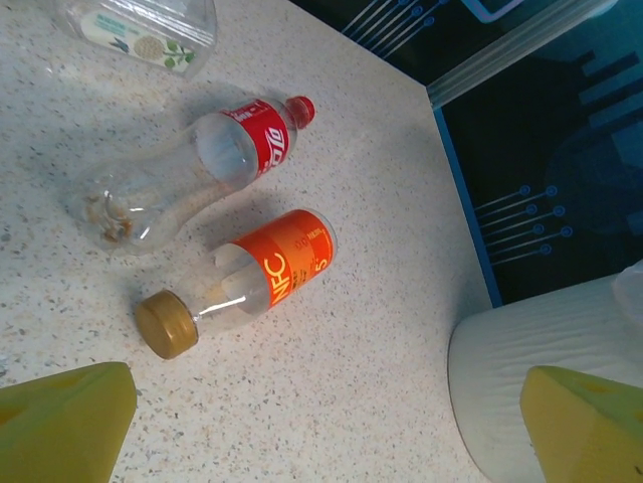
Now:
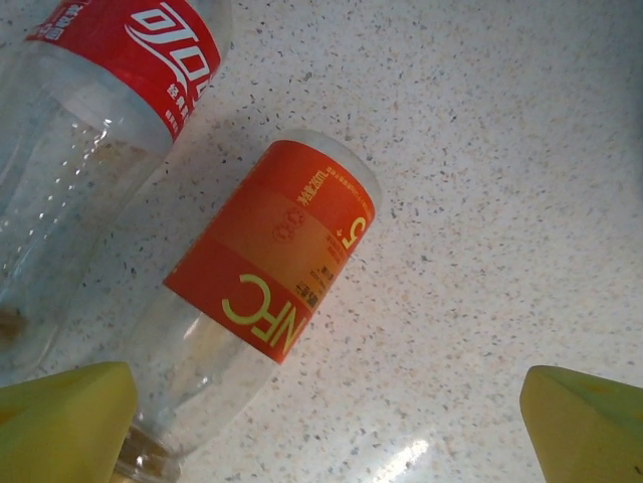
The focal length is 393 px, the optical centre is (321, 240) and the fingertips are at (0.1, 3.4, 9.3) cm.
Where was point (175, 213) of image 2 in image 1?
[220, 221]
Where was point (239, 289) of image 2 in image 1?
[273, 258]
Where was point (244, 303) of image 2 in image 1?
[273, 265]
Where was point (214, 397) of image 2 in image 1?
[227, 312]
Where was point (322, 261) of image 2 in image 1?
[306, 268]
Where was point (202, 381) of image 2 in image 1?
[227, 300]
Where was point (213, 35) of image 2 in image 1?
[287, 151]
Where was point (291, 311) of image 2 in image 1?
[287, 282]
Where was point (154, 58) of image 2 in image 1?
[268, 148]
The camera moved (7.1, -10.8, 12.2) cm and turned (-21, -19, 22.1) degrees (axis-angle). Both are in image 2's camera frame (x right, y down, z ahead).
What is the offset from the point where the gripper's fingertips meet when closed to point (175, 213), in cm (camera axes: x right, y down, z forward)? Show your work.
Same point in image 1: (220, 221)
Lens distortion: small
Without the rotation = (220, 221) rotated by (21, 19, -22.1) degrees = (320, 90)
Disparity in x = 320 - 175 = 145 px
Pixels from centre = 320 - 321 = -1 px
Depth = (focal length × move right - pixels from centre × move ahead) / disparity = (393 × 7.1 - (-1) × 12.2) / 145 = (2790.3 - (-12.2)) / 145 = 2802.5 / 145 = 19.3 cm
Right of the camera = (x - centre x) × depth / focal length = (175 - 321) × 19.3 / 393 = -7.2 cm
Down from the camera = (y - centre y) × depth / focal length = (213 - 240) × 19.3 / 393 = -1.3 cm
From the fingertips = (right, down, depth) - fingertips = (-7.2, -1.3, 19.3) - (0.1, 3.4, 9.3) = (-7.3, -4.7, 10.0) cm
Would closing now pinch that exact spot? no
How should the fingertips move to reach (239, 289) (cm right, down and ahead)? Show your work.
Same point in image 1: (273, 258)
Lens distortion: small
Without the rotation = (273, 258) rotated by (21, 19, -22.1) degrees = (385, 103)
Disparity in y = 103 - 289 = -186 px
Pixels from centre = 103 - 240 = -137 px
Depth = (focal length × move down - pixels from centre × move ahead) / disparity = (393 × (-10.8) - (-137) × 12.2) / (-186) = (-4244.4 - (-1671.4)) / (-186) = -2573 / (-186) = 13.8 cm
Right of the camera = (x - centre x) × depth / focal length = (239 - 321) × 13.8 / 393 = -2.9 cm
Down from the camera = (y - centre y) × depth / focal length = (289 - 240) × 13.8 / 393 = 1.7 cm
From the fingertips = (right, down, depth) - fingertips = (-2.9, 1.7, 13.8) - (0.1, 3.4, 9.3) = (-3.0, -1.7, 4.5) cm
Would closing now pinch that exact spot? no
